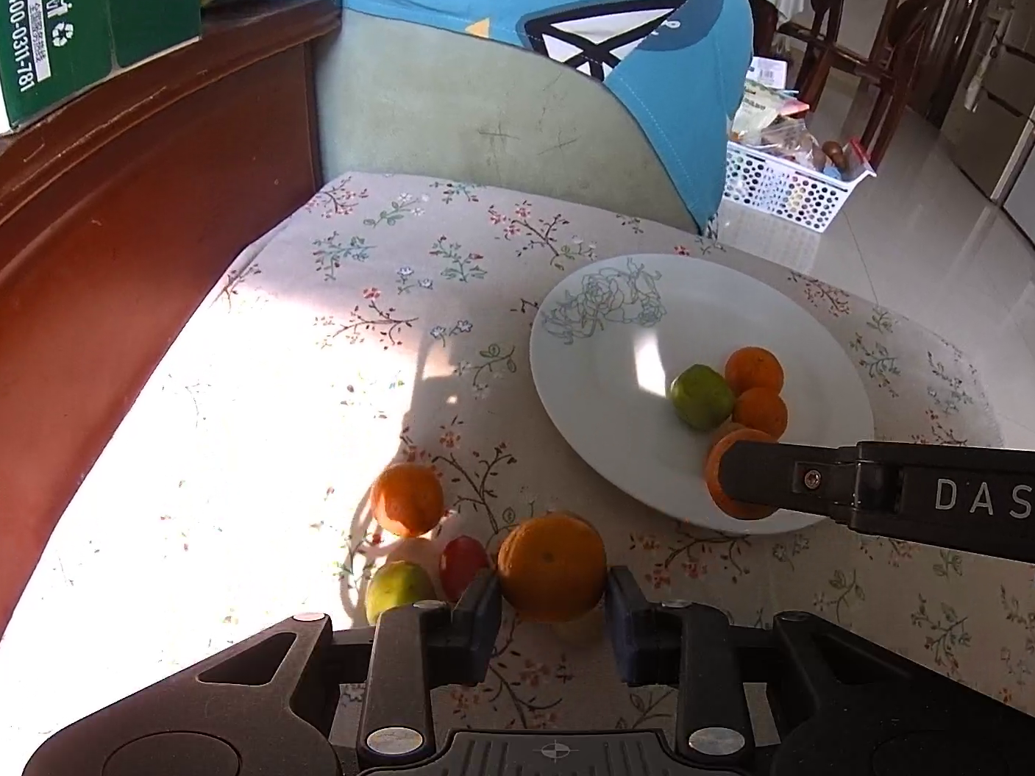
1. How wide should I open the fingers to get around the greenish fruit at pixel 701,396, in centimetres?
2.9 centimetres.
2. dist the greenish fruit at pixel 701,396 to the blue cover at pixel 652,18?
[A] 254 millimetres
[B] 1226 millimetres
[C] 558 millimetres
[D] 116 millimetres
[A] 254 millimetres
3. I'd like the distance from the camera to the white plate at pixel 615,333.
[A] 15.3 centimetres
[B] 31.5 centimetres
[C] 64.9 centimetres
[B] 31.5 centimetres
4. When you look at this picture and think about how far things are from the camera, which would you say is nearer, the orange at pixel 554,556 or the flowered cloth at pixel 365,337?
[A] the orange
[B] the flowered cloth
[A] the orange
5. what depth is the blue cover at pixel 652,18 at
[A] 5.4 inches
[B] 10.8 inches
[B] 10.8 inches
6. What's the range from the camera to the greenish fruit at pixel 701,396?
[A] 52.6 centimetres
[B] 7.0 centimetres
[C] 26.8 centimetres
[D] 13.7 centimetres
[C] 26.8 centimetres
